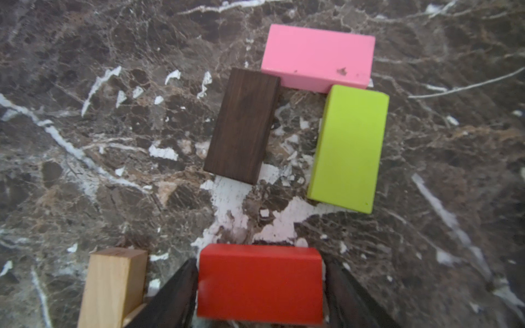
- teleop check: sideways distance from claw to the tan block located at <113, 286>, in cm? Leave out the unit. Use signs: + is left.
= +7.8
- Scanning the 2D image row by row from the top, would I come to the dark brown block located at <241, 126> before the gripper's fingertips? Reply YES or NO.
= YES
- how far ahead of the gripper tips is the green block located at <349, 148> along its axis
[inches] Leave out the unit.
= 1.1
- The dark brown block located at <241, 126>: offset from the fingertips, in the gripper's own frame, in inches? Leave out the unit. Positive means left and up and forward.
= [+0.4, +2.4, +1.5]
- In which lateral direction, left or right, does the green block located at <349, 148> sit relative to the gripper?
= right
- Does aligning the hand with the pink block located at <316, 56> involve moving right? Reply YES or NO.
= YES
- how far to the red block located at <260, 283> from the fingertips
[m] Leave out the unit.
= 0.008
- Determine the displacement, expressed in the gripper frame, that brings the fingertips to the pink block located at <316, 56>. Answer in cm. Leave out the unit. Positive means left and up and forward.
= [-3.1, +9.2, +5.7]
